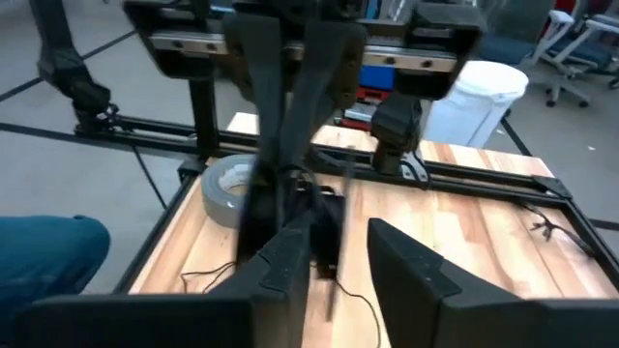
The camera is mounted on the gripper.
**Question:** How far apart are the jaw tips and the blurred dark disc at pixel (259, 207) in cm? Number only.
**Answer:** 4.4

